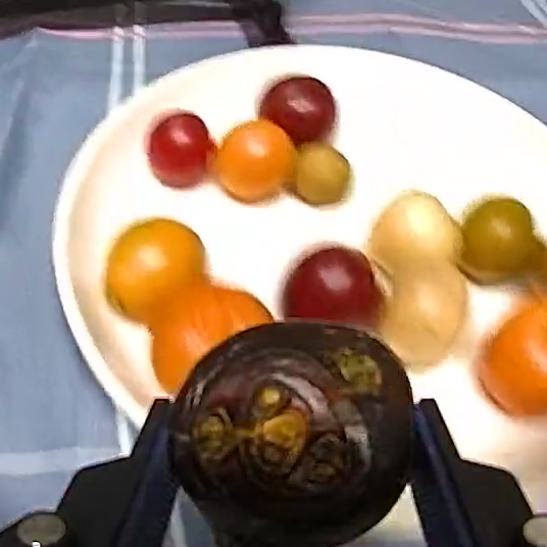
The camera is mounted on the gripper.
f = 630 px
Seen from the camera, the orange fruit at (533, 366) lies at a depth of 21 cm.
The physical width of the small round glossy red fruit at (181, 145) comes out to 3 cm.
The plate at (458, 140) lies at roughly 32 cm from the camera.
